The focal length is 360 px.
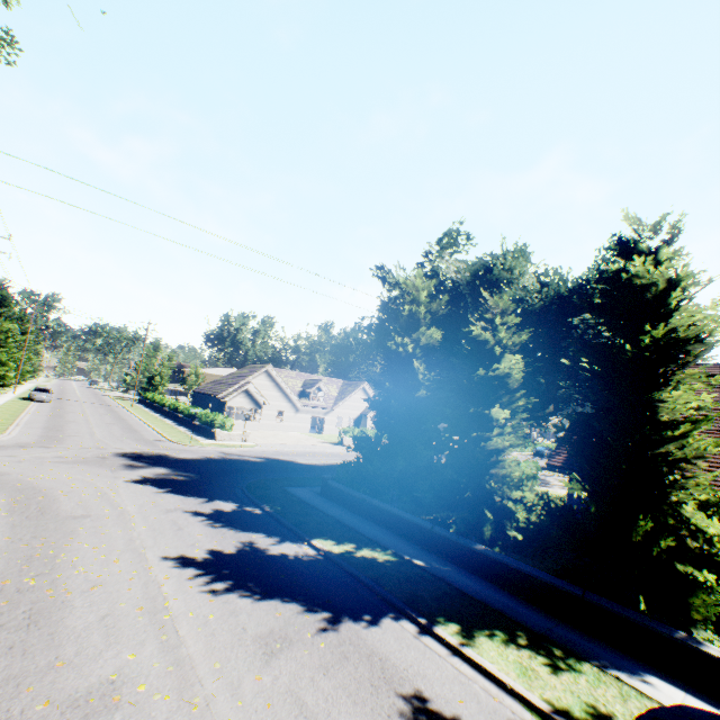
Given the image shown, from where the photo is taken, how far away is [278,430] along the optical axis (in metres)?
43.6

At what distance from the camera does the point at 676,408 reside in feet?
28.9

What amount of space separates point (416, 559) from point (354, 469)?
4.72m

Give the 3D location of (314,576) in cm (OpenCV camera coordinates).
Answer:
(-118, 561, 932)

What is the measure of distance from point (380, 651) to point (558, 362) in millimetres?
13998

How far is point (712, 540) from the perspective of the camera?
753cm

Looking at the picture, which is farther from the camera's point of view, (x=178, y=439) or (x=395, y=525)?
(x=178, y=439)

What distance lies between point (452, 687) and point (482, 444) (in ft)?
25.0

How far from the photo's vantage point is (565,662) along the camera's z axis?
7.02 meters

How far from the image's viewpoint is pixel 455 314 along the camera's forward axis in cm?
1878

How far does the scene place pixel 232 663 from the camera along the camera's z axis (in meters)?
6.01

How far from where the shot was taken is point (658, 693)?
21.3 feet

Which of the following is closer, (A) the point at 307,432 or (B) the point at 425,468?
(B) the point at 425,468

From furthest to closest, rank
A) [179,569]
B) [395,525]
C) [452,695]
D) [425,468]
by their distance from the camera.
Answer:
[425,468] → [395,525] → [179,569] → [452,695]

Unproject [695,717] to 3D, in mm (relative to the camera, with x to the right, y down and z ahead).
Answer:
(4416, 4697, 4734)

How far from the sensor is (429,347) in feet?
52.3

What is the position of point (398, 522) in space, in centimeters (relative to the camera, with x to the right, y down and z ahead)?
(142, 593, 1314)

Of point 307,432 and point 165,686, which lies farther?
point 307,432

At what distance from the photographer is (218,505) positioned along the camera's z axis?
13.8 meters

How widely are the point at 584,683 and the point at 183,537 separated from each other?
10125 mm

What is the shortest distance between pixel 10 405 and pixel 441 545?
42141 millimetres

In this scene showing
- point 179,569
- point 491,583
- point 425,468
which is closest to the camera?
point 179,569

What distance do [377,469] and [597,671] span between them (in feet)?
27.9
